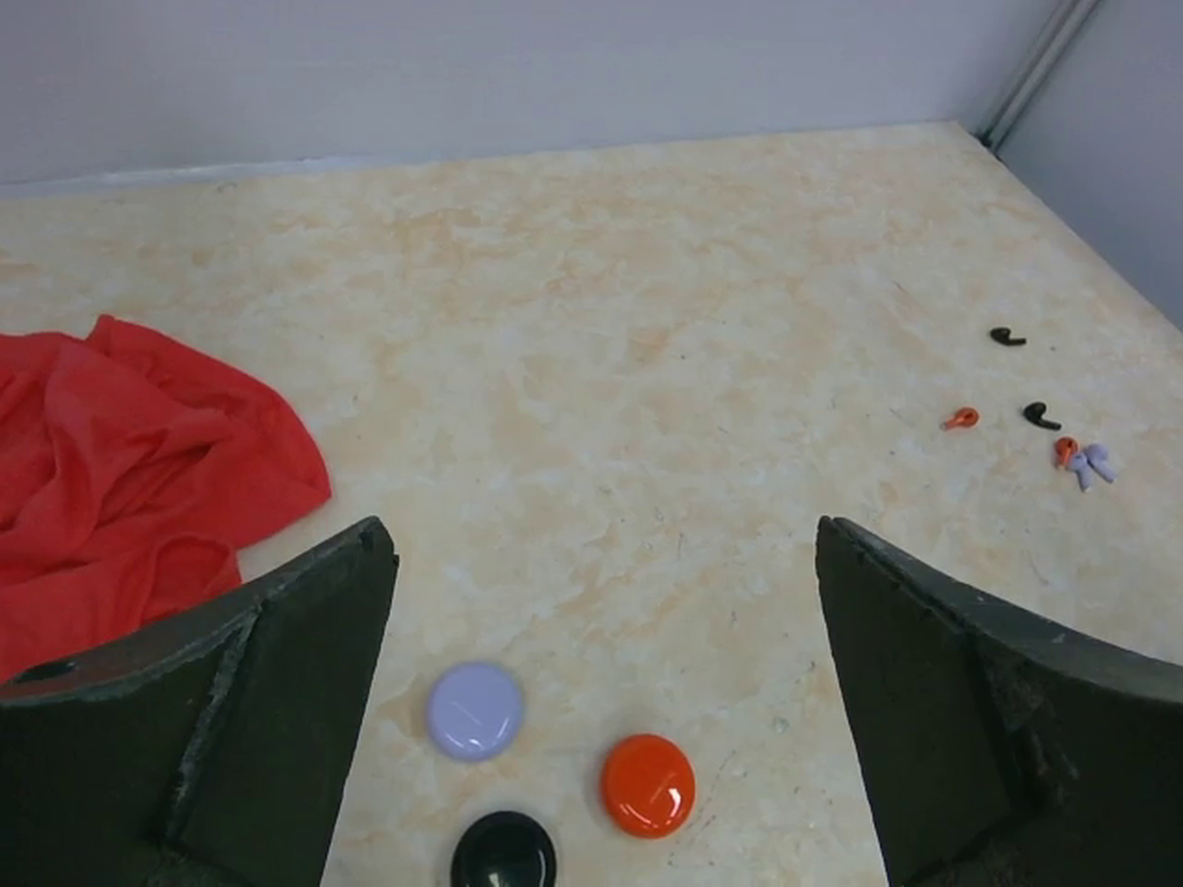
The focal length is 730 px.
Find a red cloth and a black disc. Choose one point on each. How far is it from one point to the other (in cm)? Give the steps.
Red cloth: at (132, 464), depth ≈ 39.1 cm
Black disc: at (503, 852), depth ≈ 33.2 cm
Difference in the image plane ≈ 27.6 cm
Depth difference = 39.1 - 33.2 = 5.9 cm
Distance = sqrt(difference in the image plane^2 + depth difference^2) = sqrt(27.6^2 + 5.9^2) = 28.2 cm
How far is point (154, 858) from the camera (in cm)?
7.4
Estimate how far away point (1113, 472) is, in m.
0.567
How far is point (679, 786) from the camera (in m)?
0.360
